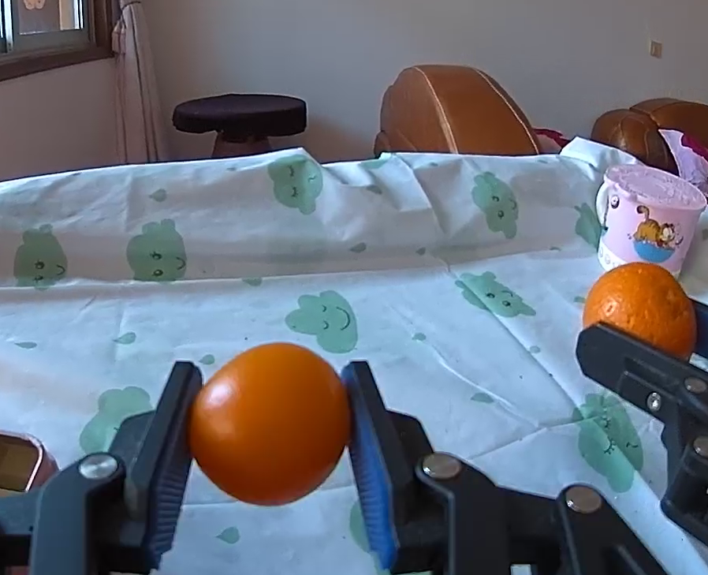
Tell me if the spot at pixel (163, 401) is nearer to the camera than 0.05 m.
No.

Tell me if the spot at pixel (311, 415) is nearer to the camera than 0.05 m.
No.

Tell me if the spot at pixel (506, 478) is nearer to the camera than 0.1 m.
No.

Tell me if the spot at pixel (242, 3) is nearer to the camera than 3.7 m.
Yes.

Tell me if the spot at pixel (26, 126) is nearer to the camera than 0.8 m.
No.

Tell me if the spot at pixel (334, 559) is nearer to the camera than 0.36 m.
Yes.

